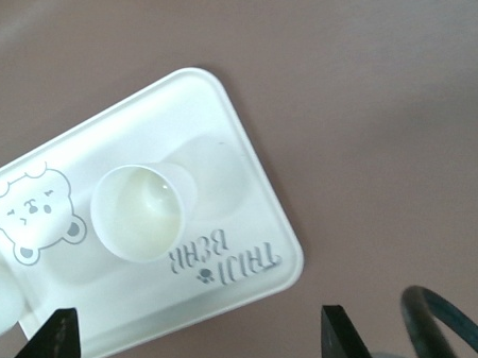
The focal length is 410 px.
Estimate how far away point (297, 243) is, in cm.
37.6
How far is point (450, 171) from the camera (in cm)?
34.8
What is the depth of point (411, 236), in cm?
36.2
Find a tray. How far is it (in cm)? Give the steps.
Location: (235, 172)
Edge pixels: (79, 124), (181, 327)
Size in the image = sqrt((181 - 79)**2 + (327 - 124)**2) = 227 px
Real size ~ 22.4 cm
Distance from the camera = focal length * real size / size in the image = 410 * 22.4 / 227 = 40.5 cm
